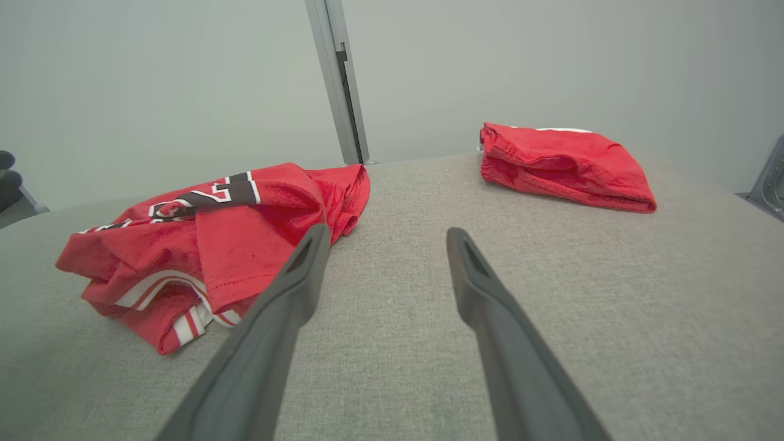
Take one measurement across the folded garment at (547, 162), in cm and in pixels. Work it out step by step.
True span ≈ 14.2 cm
Opposite edges: (483, 153), (645, 176)
Apparent span = √((645 - 483)² + (176 - 153)²) = 164 px
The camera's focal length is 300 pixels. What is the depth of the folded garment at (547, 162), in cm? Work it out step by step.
Distance = focal length × true span / apparent span = 300 × 14.2 / 164 = 26.0 cm
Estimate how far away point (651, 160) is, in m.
0.34
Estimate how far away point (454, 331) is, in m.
0.18
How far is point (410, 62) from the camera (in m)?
0.60
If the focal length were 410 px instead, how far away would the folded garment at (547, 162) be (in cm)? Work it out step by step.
Distance = focal length × true span / apparent span = 410 × 14.2 / 164 = 35.5 cm
